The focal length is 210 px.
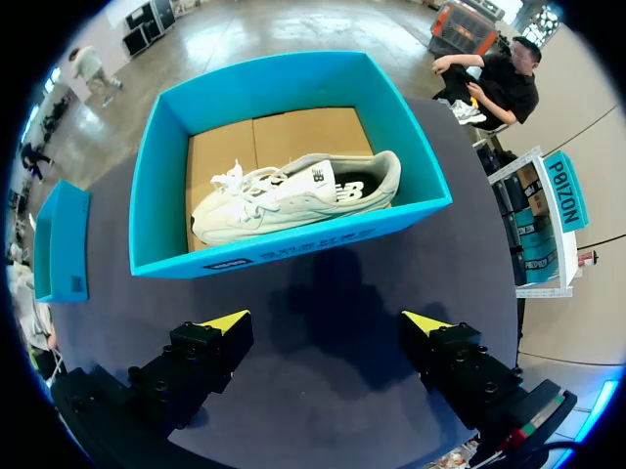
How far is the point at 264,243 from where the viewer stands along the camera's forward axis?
0.172m

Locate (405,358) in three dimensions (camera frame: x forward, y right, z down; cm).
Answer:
(29.6, 13.6, 20.4)

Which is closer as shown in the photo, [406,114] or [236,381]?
[406,114]

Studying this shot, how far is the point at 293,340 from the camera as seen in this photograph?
0.938ft

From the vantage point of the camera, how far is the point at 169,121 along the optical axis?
0.235 m

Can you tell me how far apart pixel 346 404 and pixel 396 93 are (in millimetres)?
496

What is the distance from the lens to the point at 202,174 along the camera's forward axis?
0.310 metres

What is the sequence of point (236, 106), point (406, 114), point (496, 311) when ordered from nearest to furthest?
1. point (406, 114)
2. point (236, 106)
3. point (496, 311)

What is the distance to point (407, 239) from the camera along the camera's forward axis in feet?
1.092

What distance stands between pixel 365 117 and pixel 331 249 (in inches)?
10.11

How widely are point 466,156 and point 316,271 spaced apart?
44.6 cm

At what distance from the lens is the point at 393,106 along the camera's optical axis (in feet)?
0.793

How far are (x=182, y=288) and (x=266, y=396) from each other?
0.756ft

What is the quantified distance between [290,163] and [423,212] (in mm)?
160

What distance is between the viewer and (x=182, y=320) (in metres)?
0.269

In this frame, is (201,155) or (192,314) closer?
(192,314)

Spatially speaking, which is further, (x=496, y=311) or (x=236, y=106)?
(x=496, y=311)

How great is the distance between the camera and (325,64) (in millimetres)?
255

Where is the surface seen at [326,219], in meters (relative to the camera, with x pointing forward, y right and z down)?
(0.236, -0.001, -0.024)

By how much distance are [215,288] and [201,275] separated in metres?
0.035

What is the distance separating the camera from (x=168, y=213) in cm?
24.2

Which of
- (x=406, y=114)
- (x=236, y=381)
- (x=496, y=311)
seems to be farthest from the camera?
(x=496, y=311)

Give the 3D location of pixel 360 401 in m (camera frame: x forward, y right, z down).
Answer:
(0.274, 0.058, 0.280)
